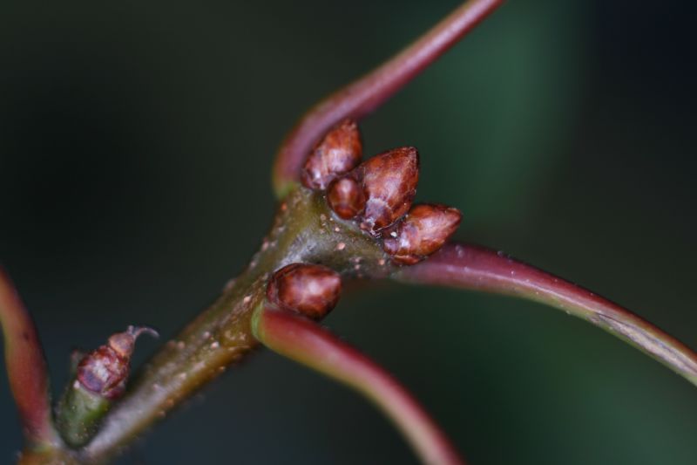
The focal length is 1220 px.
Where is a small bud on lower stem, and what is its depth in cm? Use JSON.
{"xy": [96, 386], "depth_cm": 6.7}
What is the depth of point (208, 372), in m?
0.069
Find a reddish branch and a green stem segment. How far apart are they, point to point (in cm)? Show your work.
Reddish branch: at (355, 377), depth ≈ 5.5 cm
Green stem segment: at (233, 316), depth ≈ 6.7 cm
Offset in the image plane ≈ 0.7 cm
Depth offset = 6.7 - 5.5 = 1.2 cm
Distance = √(offset in the image plane² + depth offset²) = √(0.7² + 1.2²) = 1.4 cm
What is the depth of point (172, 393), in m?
0.069
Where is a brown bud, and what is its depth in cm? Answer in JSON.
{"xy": [389, 187], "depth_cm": 6.7}
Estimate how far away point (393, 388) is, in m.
0.054
